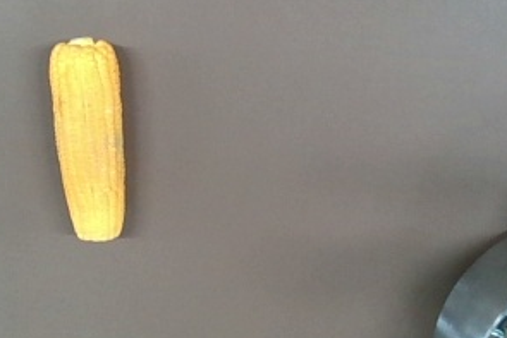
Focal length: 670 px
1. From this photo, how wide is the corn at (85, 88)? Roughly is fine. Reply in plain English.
It's about 48 mm across.
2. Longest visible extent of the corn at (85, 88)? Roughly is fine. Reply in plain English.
around 156 mm
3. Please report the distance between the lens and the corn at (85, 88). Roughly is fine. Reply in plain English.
It's 480 mm away.
